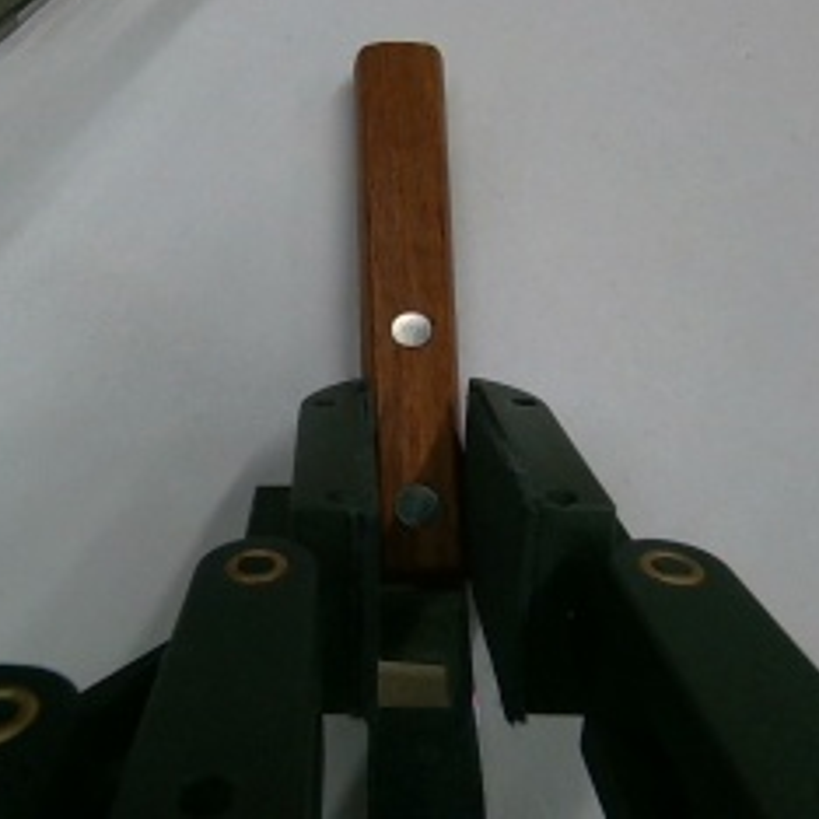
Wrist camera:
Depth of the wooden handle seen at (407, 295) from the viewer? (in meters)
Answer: Approximately 0.098 m.
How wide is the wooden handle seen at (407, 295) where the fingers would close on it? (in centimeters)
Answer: Approximately 1.2 cm.
